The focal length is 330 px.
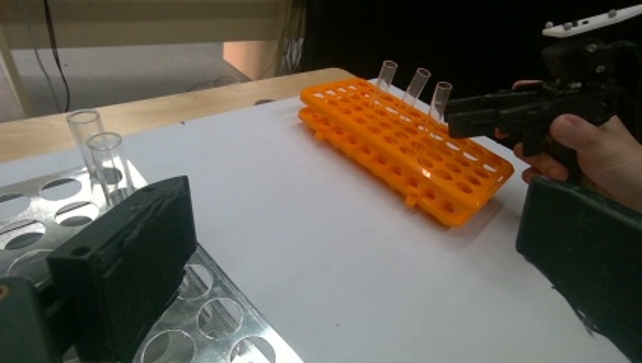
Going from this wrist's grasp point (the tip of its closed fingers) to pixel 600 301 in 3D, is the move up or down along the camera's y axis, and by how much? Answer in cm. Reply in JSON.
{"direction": "down", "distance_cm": 2.4}

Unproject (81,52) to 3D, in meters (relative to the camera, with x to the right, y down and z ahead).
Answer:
(-1.396, -0.755, 1.897)

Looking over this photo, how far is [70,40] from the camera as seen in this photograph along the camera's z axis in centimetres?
120.5

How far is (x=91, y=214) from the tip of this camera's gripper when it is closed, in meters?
0.144

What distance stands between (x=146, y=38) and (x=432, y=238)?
1504mm

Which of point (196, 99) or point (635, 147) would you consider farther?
point (196, 99)

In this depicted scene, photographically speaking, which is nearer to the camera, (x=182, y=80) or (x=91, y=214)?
(x=91, y=214)

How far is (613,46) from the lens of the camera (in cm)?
26.1

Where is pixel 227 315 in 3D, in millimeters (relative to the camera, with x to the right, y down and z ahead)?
(-42, 60, 147)

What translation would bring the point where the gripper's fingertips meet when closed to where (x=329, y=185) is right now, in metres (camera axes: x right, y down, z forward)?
(-0.001, 0.002, 0.240)

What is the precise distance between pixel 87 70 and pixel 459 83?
1860 mm

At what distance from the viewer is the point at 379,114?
0.411 m

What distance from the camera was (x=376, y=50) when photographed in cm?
134.7

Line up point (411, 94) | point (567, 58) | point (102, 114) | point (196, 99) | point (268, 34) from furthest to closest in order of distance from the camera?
point (268, 34) → point (196, 99) → point (102, 114) → point (411, 94) → point (567, 58)

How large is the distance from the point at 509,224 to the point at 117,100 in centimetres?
176.9

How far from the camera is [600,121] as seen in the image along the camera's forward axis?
272 millimetres

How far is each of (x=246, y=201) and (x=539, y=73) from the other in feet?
3.283

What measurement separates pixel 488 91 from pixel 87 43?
147.0 cm

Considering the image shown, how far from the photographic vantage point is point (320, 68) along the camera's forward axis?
4.871 feet

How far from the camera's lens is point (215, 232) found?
273 millimetres

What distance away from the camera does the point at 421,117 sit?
42.0 cm

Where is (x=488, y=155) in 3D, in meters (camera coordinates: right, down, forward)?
(0.192, -0.031, 0.375)

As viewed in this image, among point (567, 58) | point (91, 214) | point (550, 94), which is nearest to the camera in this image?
point (91, 214)

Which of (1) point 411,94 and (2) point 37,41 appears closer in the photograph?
(1) point 411,94

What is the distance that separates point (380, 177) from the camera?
0.380 meters

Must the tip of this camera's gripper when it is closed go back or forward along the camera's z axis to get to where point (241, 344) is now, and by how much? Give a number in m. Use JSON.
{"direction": "forward", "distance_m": 0.028}

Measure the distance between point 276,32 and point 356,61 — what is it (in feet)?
1.820
